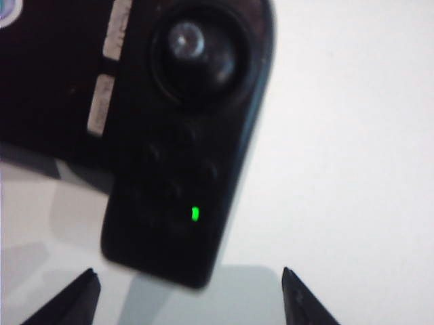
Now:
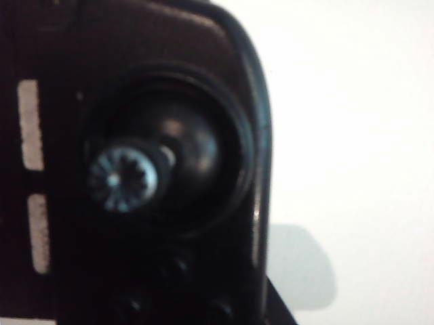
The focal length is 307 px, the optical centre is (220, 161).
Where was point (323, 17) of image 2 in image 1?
[378, 23]
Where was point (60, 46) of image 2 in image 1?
out of view
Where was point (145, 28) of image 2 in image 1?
out of view
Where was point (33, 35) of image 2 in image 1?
out of view
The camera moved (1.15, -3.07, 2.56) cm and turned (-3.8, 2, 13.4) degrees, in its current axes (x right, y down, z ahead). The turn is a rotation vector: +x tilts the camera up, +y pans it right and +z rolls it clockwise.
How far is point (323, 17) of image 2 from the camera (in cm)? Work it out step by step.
Same point in image 1: (378, 23)
Lens distortion: small
Corrected for the turn = (378, 23) rotated by (3.8, -2, -13.4) degrees = (331, -33)
Disparity in y = -33 - 17 = -50 px
Pixels from centre = -33 - 161 = -194 px
Depth = (focal length * move down - pixels from centre * move ahead) / disparity = (307 * (-3.07) - (-194) * 2.56) / (-50) = (-942.49 - (-496.64)) / (-50) = -445.85 / (-50) = 8.9 cm
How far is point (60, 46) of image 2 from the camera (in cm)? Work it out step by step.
Same point in image 1: out of view, so can't triangulate
Estimated depth ~ 5.8 cm
